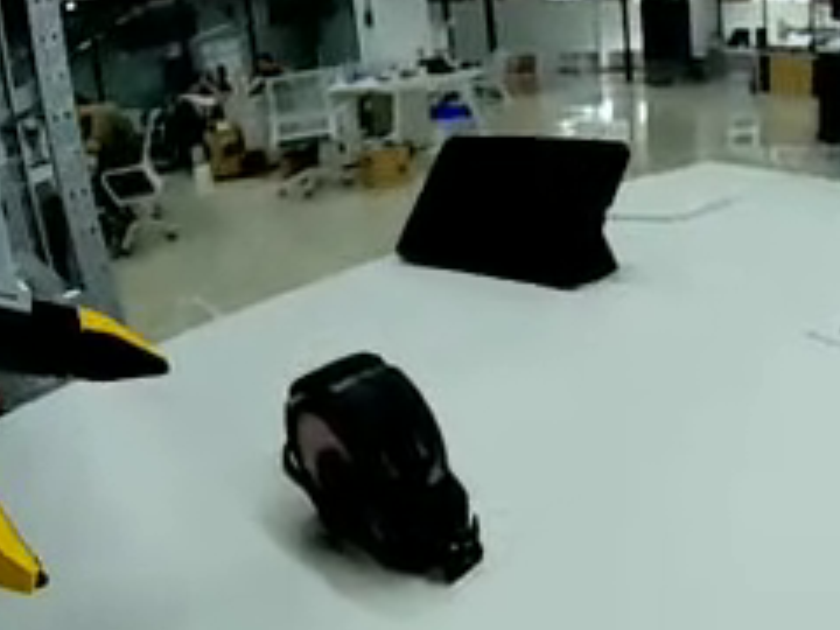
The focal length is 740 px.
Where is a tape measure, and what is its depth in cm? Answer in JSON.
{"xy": [376, 456], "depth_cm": 31.1}
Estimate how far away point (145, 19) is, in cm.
511.3
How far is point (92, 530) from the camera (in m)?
0.380
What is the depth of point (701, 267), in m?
0.670
